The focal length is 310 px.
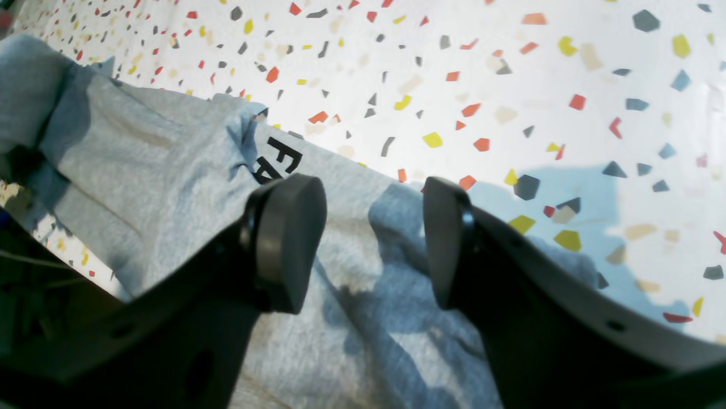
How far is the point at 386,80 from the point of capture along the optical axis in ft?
0.712

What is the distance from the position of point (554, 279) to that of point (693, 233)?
0.131 m

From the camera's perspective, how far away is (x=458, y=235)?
0.082 meters

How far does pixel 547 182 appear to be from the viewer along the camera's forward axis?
6.54 inches

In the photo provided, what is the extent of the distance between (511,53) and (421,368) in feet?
0.612

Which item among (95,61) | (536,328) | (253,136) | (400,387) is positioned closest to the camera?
(536,328)

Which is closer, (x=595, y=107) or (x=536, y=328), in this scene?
(x=536, y=328)

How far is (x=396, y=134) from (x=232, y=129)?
0.135m

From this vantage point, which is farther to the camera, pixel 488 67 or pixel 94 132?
pixel 94 132

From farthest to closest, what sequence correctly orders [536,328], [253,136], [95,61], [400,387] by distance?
[95,61], [253,136], [400,387], [536,328]

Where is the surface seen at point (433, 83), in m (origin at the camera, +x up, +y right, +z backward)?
(0.079, 0.046, -0.203)

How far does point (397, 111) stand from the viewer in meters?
0.211

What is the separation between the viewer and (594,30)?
0.553 ft

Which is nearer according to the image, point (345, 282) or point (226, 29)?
point (345, 282)

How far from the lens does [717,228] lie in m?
0.133

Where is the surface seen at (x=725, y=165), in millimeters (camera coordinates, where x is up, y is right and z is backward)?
(18, 162, -136)

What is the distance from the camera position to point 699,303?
0.132 meters

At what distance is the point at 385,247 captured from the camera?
0.564ft

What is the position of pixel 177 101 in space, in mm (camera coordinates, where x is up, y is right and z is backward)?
(98, -176, -293)

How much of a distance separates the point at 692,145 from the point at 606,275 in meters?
0.072

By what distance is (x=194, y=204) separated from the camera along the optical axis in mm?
237

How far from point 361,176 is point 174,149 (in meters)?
0.180
